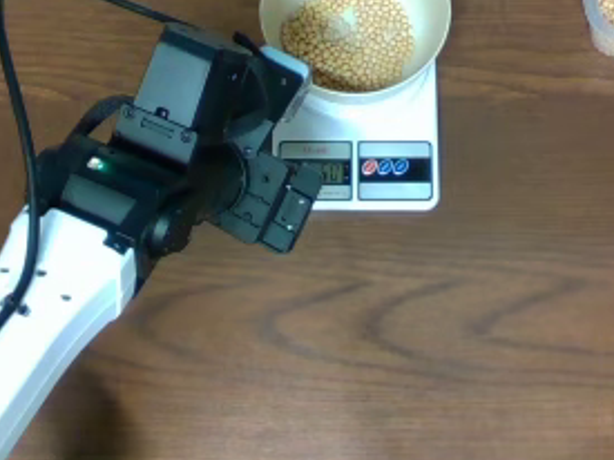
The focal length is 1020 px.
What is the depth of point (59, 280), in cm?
49.9
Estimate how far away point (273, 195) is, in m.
0.702
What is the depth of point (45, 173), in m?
0.540
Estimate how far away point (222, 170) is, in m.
0.660
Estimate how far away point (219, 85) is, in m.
0.604
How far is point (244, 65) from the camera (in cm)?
61.1
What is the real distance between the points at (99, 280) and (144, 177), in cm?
6.6
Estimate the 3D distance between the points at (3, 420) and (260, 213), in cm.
27.9
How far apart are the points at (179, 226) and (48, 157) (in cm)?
8.2
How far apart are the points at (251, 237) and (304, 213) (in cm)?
4.2
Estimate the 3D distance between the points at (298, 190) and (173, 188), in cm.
18.8
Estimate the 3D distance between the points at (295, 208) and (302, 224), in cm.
1.2
